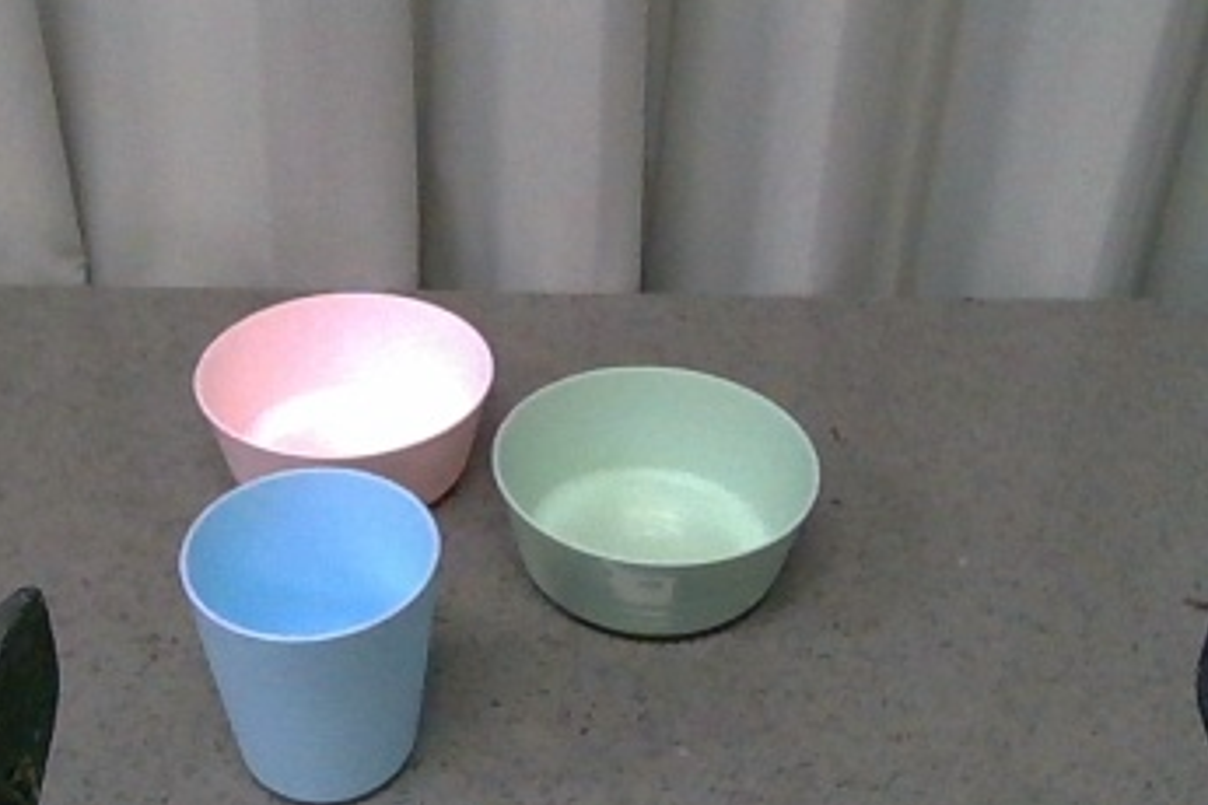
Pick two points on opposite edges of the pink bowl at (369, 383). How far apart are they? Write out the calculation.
Actual size ≈ 11.7 cm
Edges: (194, 376), (480, 403)
Apparent size = √((480 - 194)² + (403 - 376)²) = 287 px
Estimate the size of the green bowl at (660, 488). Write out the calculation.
Actual size ≈ 11.3 cm
Edges: (509, 502), (814, 502)
Apparent size = 814 - 509 = 305 px
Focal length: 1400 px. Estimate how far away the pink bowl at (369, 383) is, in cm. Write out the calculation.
Depth = focal length · actual size / apparent size = 1400 · 11.7 / 287 = 57.1 cm
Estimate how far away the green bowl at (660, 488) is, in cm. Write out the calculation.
Depth = focal length · actual size / apparent size = 1400 · 11.3 / 305 = 51.9 cm
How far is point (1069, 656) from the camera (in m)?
0.486
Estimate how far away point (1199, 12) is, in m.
0.648
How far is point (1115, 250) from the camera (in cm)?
70.5
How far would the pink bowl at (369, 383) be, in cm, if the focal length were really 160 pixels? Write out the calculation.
Depth = focal length · actual size / apparent size = 160 · 11.7 / 287 = 6.5 cm
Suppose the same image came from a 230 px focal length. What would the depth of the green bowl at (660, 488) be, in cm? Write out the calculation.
Depth = focal length · actual size / apparent size = 230 · 11.3 / 305 = 8.5 cm
